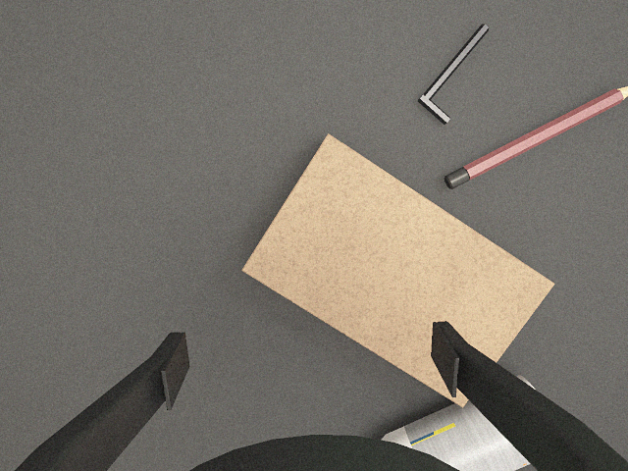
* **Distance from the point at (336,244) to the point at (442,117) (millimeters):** 116
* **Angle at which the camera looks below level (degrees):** 82
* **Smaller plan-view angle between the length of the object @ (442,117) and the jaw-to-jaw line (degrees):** 48
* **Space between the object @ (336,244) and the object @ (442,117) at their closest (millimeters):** 52
